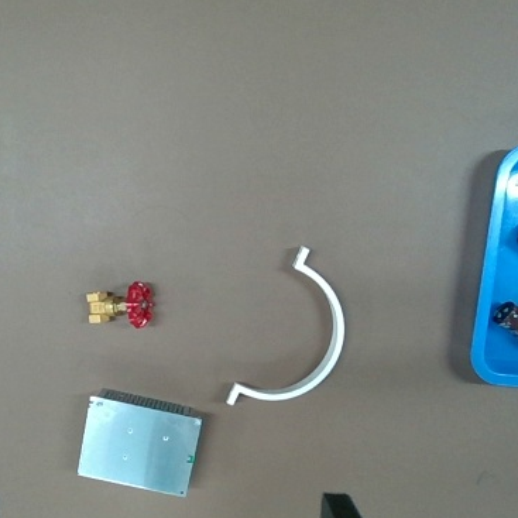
Operator: Suppose the robot is aiming for the black capacitor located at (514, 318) but is positioned above the red valve by mistake. To fix this, should it move left or right?
Robot: right
Operator: If a plate must go to the left of both the white curved clip and the red valve in the image, which one must it go beside, the red valve or the white curved clip?
Robot: the red valve
Operator: If the photo were cut along a vertical line running between the black capacitor and the white curved clip, which piece would hold the white curved clip, the left or right one?
Robot: left
Operator: In a Cartesian frame with y pointing up over the image, would subtracting the y of the red valve from the y of the white curved clip give a negative or positive number?
Robot: negative
Operator: Which side of the photo, top or bottom, should a crop start from so that the red valve disappears before the white curved clip?
Robot: top
